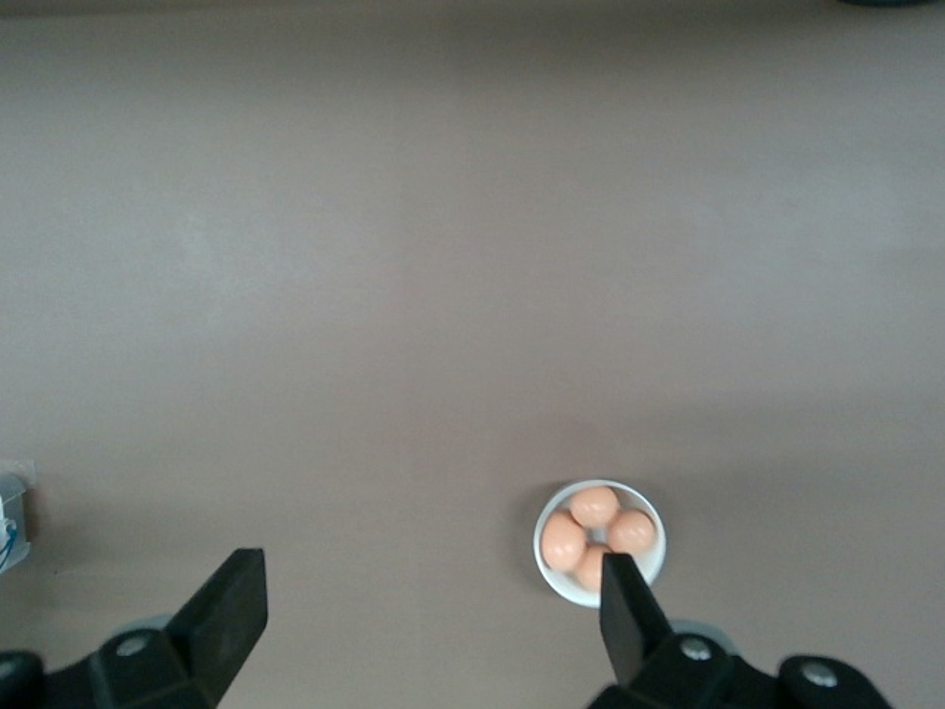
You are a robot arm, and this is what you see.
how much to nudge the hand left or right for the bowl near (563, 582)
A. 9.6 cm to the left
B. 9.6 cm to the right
B
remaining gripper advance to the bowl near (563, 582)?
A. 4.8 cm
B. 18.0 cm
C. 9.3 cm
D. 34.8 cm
D
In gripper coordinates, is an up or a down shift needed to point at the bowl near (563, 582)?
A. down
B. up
A
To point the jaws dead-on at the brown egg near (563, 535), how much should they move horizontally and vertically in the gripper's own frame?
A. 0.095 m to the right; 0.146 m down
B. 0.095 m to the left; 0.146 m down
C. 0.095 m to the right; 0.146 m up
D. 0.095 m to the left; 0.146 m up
A
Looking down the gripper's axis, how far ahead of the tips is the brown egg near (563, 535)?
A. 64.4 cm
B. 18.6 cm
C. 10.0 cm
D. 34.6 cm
D
